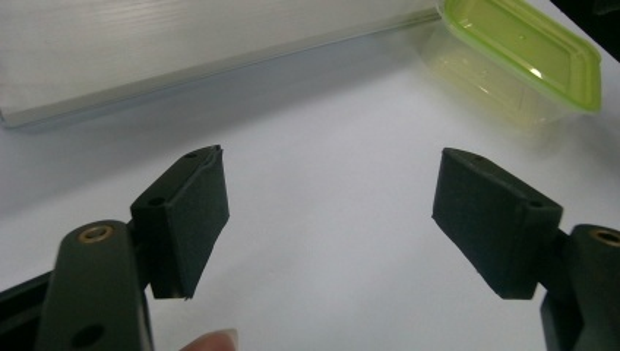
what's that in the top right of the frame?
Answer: clear plastic container with a green lid
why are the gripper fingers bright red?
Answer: They aren't red, the gripper fingers are black.
Identify the one closer to the camera: point (370, 35) or point (120, 160).
Answer: Point (120, 160).
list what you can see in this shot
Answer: Two black gripper fingers, a clear container with a green lid, a flat silvery-grey object, and a human fingertip on or over a white surface.
What distance is the green container located at (528, 50) from the camera at?
Answer: 27.1 centimetres.
